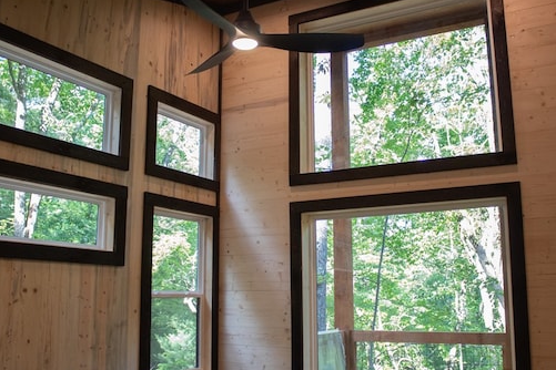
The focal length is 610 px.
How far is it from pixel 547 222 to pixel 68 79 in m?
3.63

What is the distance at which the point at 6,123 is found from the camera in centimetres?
397

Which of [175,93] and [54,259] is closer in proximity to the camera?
[54,259]

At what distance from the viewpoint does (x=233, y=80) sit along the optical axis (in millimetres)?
5864

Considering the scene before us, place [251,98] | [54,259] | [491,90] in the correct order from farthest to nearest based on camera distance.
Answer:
[251,98], [491,90], [54,259]

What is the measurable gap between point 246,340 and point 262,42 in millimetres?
2740

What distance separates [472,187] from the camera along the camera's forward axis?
4593mm

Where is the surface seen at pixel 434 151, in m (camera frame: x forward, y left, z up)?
(4.88, -1.26, 0.27)

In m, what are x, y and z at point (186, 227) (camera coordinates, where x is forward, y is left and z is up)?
(5.41, 0.81, -0.38)

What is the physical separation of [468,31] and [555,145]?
124 cm

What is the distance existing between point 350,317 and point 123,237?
198cm

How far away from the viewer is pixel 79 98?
456 centimetres

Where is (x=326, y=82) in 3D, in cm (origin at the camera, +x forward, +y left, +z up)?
(556, -45, 94)

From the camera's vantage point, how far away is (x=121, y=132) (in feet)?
15.5

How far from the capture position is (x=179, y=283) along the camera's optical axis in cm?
524

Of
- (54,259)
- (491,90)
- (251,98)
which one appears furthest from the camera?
(251,98)

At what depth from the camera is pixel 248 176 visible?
5.60 meters

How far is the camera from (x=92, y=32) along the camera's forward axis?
4654 millimetres

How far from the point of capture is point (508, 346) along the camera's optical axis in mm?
4449

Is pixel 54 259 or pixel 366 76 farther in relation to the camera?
pixel 366 76

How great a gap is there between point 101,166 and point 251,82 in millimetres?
1819

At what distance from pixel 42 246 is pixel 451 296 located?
3.02 meters
